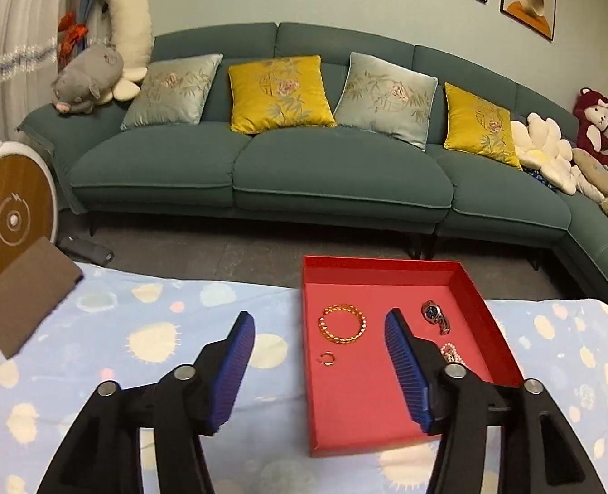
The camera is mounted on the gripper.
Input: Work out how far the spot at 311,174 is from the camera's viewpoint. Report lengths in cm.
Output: It's about 81 centimeters away.
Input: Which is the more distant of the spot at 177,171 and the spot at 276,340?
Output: Farther: the spot at 177,171
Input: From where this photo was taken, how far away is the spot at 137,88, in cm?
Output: 104 centimeters.
